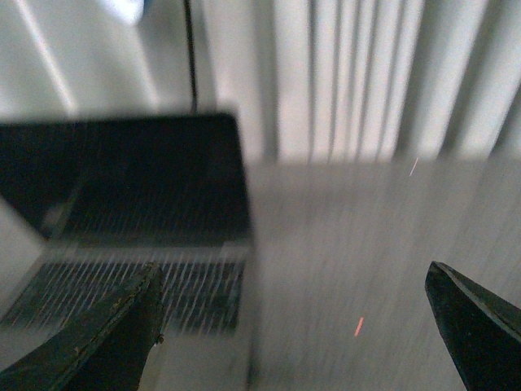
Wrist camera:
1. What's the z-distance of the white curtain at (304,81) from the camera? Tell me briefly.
The depth is 21.4 inches.
